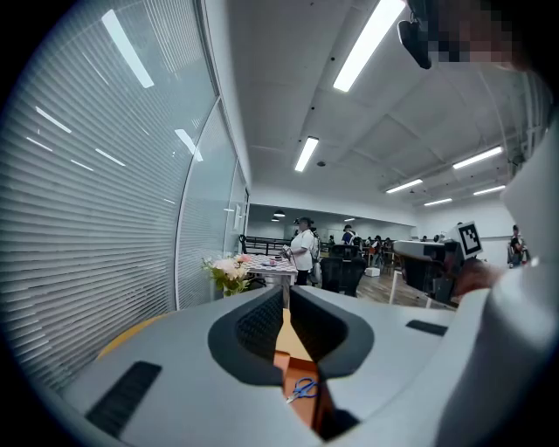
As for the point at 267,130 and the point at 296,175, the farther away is the point at 296,175.
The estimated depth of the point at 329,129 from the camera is 2.69 metres.
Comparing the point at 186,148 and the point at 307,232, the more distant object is the point at 307,232.
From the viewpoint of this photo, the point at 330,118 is 2.35 metres away.
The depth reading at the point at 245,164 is 2.66 metres.
